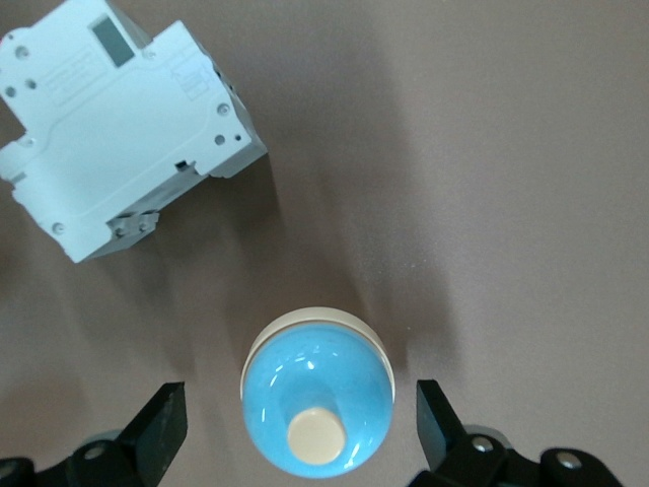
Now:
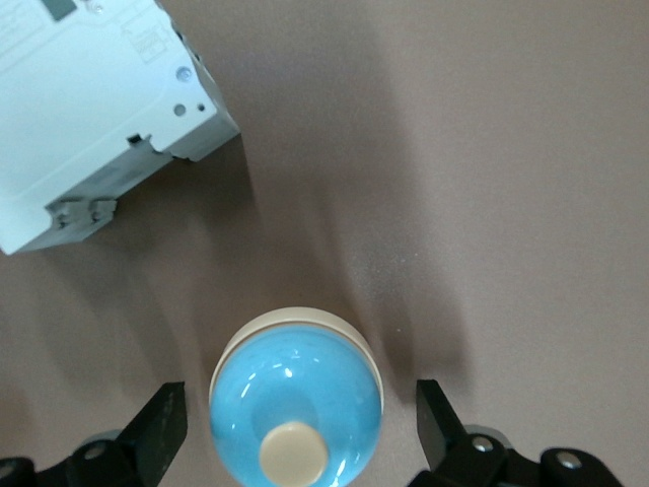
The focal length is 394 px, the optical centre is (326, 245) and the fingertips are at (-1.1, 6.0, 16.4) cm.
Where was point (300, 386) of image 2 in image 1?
[320, 376]
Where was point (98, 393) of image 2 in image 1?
[143, 380]
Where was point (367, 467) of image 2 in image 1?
[379, 449]
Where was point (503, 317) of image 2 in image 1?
[503, 316]
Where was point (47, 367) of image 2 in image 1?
[99, 358]
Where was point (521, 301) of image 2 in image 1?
[520, 302]
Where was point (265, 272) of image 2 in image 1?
[289, 275]
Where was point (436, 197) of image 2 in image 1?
[435, 194]
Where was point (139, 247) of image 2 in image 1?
[178, 253]
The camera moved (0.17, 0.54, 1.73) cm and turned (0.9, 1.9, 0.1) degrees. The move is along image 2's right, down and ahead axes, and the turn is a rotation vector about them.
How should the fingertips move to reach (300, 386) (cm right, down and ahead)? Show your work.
Same point in image 1: (320, 376)
Lens distortion: small
Without the rotation = (320, 376) rotated by (-0.9, -1.9, -0.1) degrees = (307, 383)
Parallax in x = 307 - 300 = 7 px, too small to triangulate
Estimated depth: about 12.0 cm
Right of the camera = (x - centre x) * depth / focal length = (300 - 326) * 12.0 / 394 = -0.8 cm
Down from the camera = (y - centre y) * depth / focal length = (386 - 245) * 12.0 / 394 = 4.3 cm
From the fingertips = (right, down, depth) - fingertips = (-0.8, 4.3, 12.0) - (-1.1, 6.0, 16.4) = (0.3, -1.7, -4.4) cm
Between the fingers? no
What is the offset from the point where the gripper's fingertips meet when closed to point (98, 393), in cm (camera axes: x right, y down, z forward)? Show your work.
Same point in image 1: (143, 380)
Lens distortion: small
Without the rotation = (143, 380) rotated by (-0.9, -1.9, -0.1) degrees = (126, 390)
Parallax in x = 126 - 98 = 28 px
Pixels from centre = 126 - 326 = -200 px
Depth = (focal length * move right - pixels from centre * move ahead) / parallax = (394 * 0.17 - (-200) * 1.73) / 28 = (66.98 - (-346)) / 28 = 412.98 / 28 = 14.7 cm
Right of the camera = (x - centre x) * depth / focal length = (98 - 326) * 14.7 / 394 = -8.5 cm
Down from the camera = (y - centre y) * depth / focal length = (393 - 245) * 14.7 / 394 = 5.5 cm
From the fingertips = (right, down, depth) - fingertips = (-8.5, 5.5, 14.7) - (-1.1, 6.0, 16.4) = (-7.4, -0.5, -1.7) cm
Between the fingers? no
